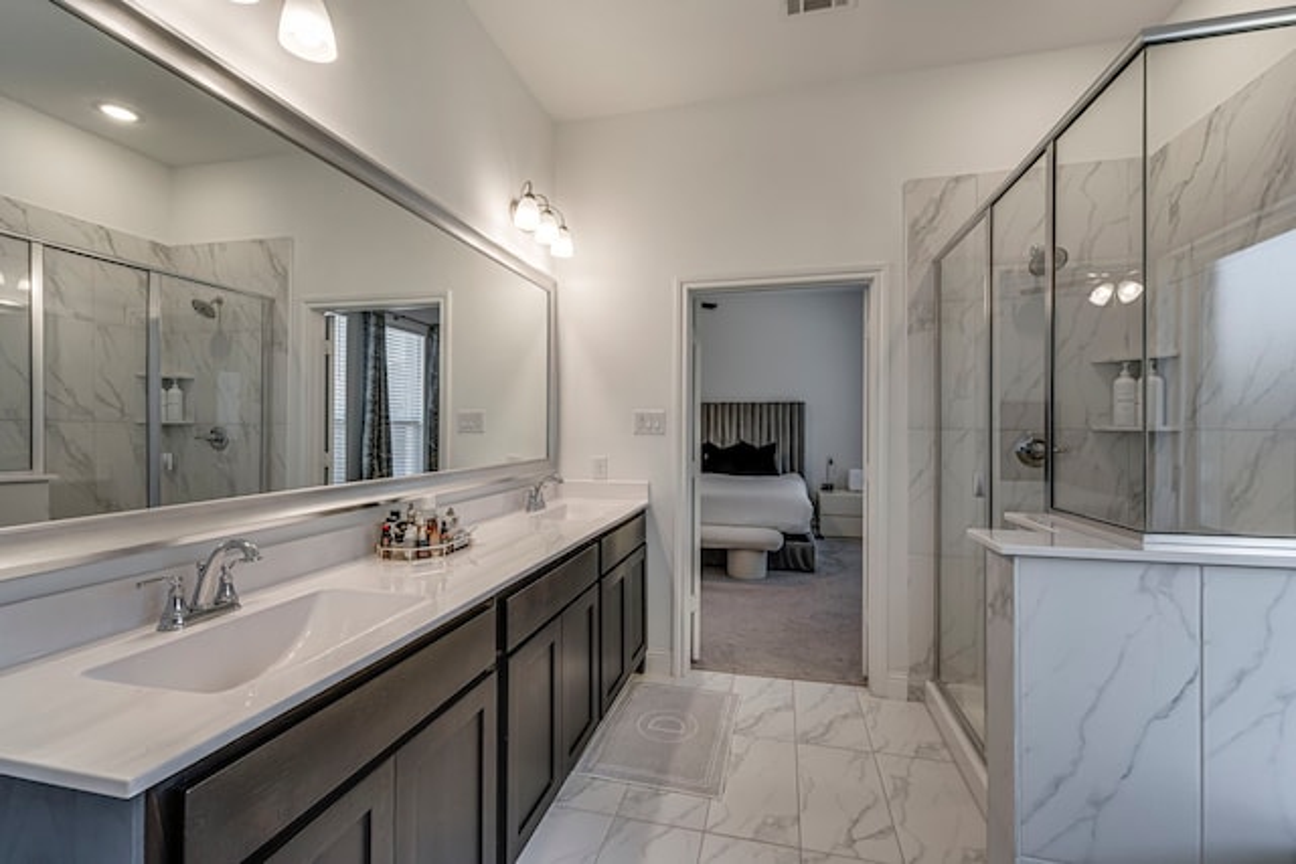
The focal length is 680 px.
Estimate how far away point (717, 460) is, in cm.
387.2
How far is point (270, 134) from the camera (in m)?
1.018
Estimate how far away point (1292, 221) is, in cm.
125.2
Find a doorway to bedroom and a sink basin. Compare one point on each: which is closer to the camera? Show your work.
Doorway to bedroom: pixel (778, 478), depth ≈ 357.4 cm
Sink basin: pixel (256, 642), depth ≈ 88.6 cm
Compare the depths: 88.6 < 357.4
Answer: sink basin
